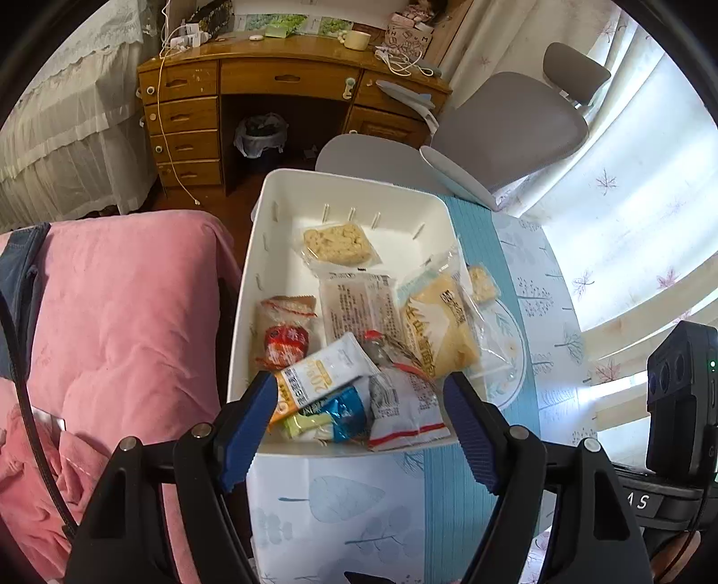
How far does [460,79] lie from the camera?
29.16 inches

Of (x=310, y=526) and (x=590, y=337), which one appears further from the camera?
(x=590, y=337)

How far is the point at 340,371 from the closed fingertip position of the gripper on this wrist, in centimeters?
12.9

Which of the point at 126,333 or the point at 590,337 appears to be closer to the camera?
the point at 126,333

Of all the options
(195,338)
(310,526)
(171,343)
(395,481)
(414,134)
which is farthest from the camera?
(414,134)

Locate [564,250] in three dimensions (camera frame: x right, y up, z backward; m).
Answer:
(0.520, 0.135, -0.542)

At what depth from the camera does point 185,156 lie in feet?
2.89

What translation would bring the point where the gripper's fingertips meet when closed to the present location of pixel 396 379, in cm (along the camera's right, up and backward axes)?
(3.6, -3.4, -11.9)

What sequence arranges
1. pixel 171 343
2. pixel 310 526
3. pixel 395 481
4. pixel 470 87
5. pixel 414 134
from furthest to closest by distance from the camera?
pixel 414 134 > pixel 470 87 > pixel 171 343 > pixel 395 481 > pixel 310 526

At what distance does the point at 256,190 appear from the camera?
1216 mm

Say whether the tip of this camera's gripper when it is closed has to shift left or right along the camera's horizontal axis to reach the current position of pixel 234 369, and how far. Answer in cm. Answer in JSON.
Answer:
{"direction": "left", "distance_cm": 10.0}

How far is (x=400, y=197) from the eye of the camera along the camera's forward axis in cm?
36.3

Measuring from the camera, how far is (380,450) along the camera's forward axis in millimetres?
213

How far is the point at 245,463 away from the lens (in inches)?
3.10

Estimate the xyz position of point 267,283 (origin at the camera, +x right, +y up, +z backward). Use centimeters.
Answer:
(-11.3, 2.7, -33.5)

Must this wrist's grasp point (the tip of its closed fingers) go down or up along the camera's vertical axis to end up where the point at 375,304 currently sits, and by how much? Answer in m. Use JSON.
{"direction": "up", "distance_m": 0.035}

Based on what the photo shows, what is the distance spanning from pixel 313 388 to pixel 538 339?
415 mm

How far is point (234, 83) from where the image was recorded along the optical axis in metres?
0.66

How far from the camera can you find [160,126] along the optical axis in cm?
70.3

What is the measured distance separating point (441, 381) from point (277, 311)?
198 mm

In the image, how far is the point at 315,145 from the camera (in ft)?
4.38

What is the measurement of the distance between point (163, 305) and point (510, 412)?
1.958ft

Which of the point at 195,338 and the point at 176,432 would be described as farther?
the point at 195,338

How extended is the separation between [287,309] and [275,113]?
4.452 ft

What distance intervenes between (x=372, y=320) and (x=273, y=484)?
8.44 inches

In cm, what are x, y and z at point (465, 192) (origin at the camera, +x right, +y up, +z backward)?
(21.8, 22.8, -49.6)

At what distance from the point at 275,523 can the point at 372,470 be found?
12.9 cm
